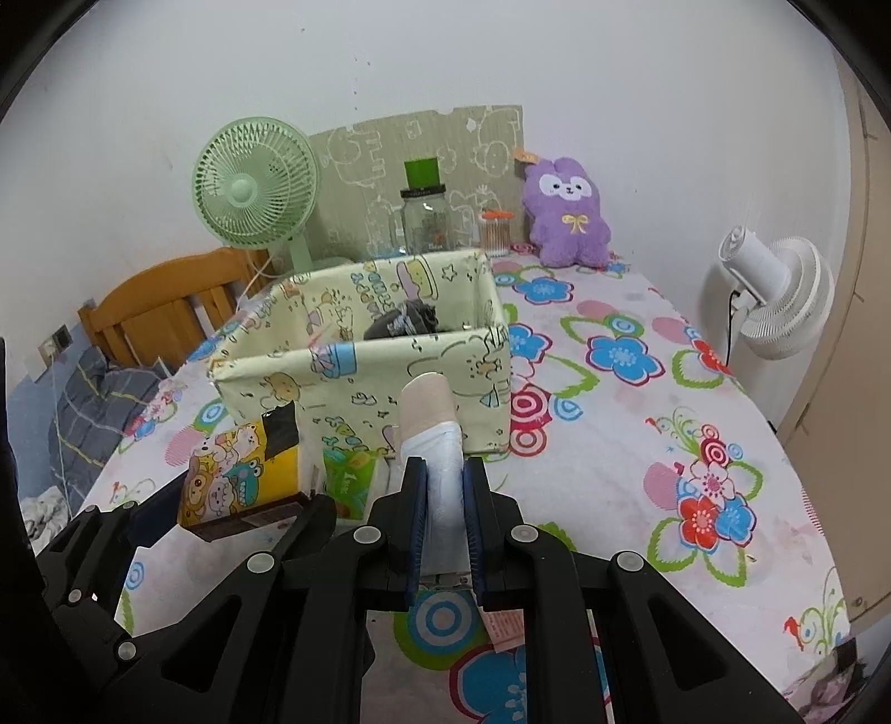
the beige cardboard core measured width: 0.025 m
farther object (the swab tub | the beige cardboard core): The swab tub
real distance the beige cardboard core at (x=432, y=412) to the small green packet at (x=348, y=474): 0.095 m
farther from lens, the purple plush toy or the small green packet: The purple plush toy
